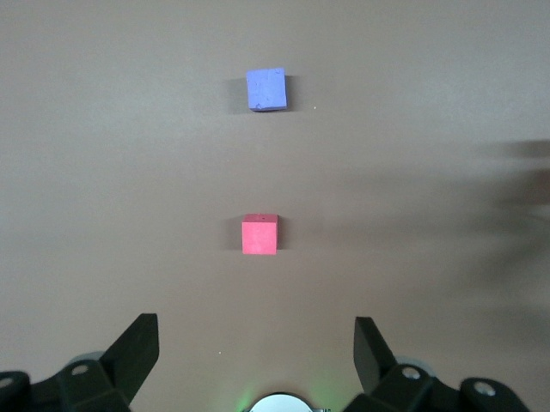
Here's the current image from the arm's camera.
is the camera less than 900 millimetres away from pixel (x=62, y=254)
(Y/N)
Y

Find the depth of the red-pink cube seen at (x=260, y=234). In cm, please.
58.2 centimetres

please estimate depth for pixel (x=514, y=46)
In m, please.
0.564 metres

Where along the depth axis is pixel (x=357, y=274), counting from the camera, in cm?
65.5 centimetres

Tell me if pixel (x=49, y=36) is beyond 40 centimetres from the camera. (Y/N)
Y

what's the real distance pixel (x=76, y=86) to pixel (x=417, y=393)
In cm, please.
69.7 centimetres

